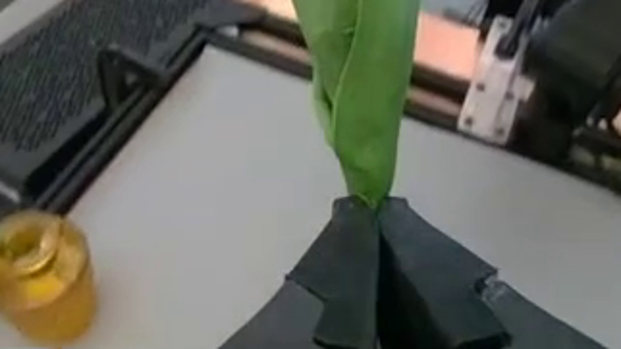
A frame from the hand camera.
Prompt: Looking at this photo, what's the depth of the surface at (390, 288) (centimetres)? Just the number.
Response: 8.7

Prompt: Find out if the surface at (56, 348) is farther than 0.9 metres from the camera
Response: No

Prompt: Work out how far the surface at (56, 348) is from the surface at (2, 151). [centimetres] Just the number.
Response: 53.1

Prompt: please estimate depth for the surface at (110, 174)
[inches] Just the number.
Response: 21.7

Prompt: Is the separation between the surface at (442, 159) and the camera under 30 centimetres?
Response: No

